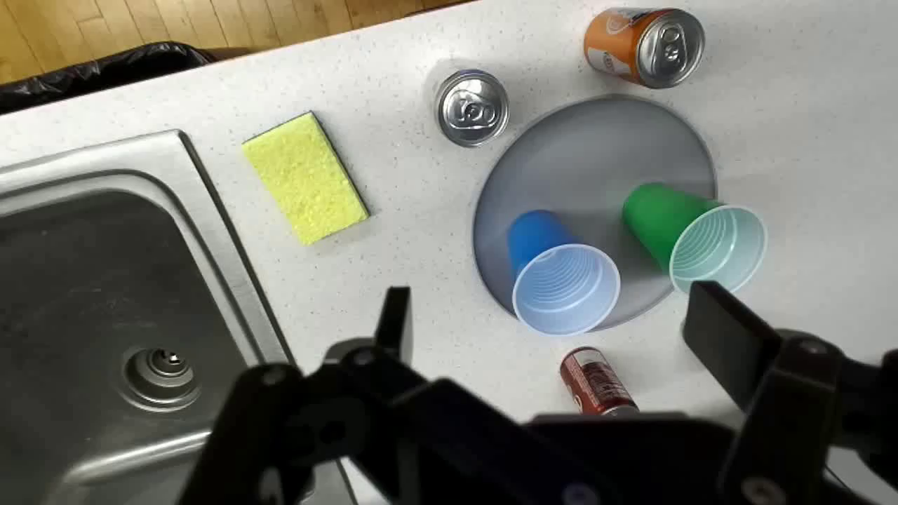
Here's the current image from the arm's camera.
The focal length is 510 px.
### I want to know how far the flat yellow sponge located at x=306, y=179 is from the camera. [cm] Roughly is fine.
~47 centimeters.

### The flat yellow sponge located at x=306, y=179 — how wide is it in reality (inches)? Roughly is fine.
~3 inches.

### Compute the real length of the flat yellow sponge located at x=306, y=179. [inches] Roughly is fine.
~4 inches.

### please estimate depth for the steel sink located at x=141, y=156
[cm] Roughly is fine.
~46 centimeters.

